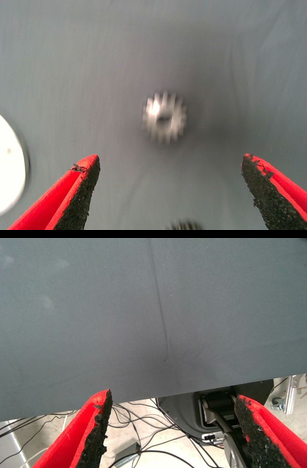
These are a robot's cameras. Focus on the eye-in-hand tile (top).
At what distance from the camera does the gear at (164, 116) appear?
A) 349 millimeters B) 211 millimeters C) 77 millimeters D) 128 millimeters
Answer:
B
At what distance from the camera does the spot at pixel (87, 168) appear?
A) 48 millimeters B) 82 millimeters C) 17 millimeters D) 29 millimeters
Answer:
B
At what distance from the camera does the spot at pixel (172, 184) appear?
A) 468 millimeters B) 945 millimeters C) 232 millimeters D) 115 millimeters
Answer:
C
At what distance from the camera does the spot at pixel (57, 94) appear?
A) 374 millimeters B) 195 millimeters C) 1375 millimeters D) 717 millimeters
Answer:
B
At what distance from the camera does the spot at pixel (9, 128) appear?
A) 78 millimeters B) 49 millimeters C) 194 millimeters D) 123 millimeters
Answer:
C
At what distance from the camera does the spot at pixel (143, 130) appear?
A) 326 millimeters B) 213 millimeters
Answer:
B
